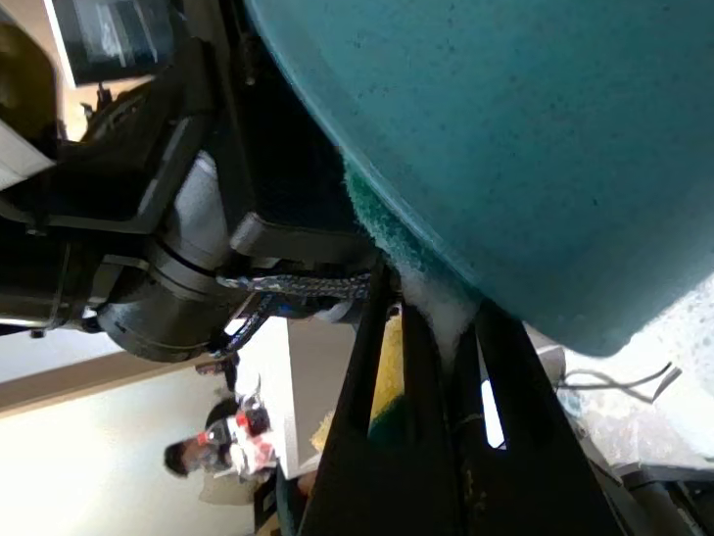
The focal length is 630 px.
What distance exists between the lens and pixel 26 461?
4097 millimetres

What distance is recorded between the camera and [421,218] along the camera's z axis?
93 mm

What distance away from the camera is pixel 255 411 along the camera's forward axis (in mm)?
1980

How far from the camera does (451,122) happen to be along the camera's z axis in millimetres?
87

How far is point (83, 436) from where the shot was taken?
4.185 metres

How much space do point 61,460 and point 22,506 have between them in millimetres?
424

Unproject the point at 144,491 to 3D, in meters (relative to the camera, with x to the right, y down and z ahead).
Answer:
(-1.529, 1.618, 4.539)

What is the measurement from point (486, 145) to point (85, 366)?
184.07 inches

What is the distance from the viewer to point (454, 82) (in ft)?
0.280

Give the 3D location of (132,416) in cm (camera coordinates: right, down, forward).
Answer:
(-150.9, 101.1, 426.5)

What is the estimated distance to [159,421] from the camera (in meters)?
4.356

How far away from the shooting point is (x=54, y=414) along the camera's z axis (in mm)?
4044

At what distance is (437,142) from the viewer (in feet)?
0.289

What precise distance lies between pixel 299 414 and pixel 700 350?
152.2cm

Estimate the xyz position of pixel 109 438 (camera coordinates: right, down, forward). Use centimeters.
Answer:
(-166.8, 115.6, 426.1)
